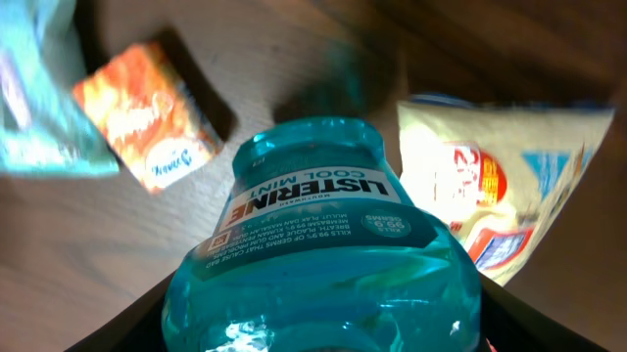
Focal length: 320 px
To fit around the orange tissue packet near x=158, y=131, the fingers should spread 5.6 centimetres.
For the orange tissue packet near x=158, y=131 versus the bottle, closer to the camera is the bottle.
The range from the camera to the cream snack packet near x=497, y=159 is 15.8 centimetres.
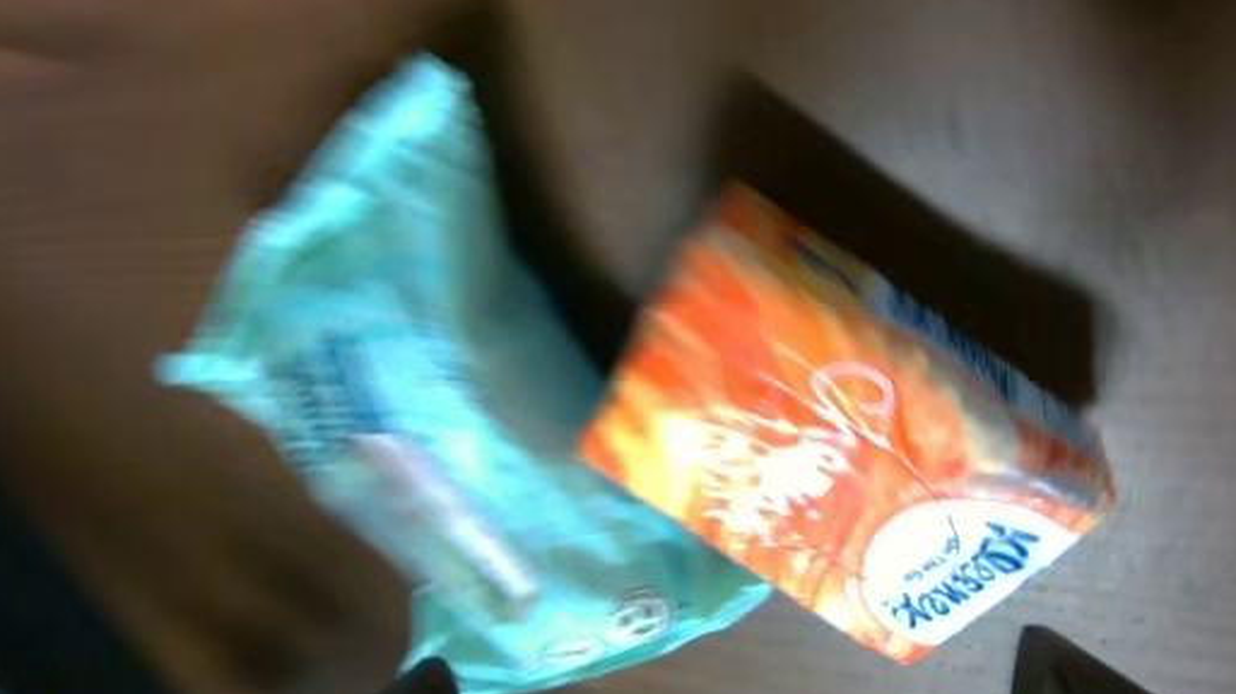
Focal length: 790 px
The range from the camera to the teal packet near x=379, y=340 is 12.4 centimetres.
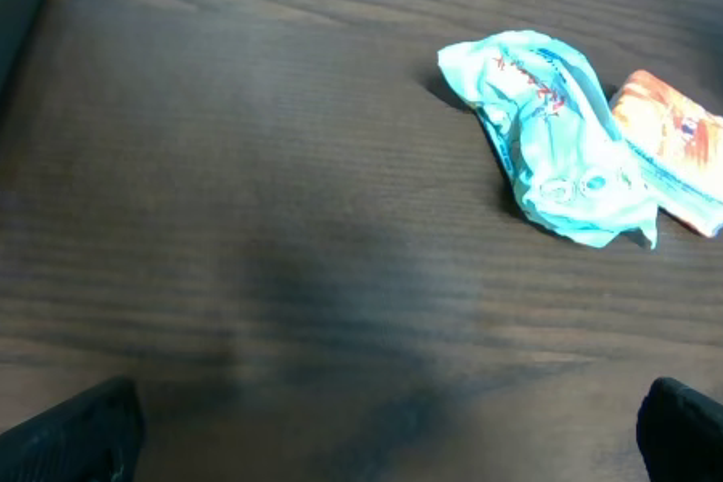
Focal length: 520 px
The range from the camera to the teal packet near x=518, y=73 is 22.6 centimetres.
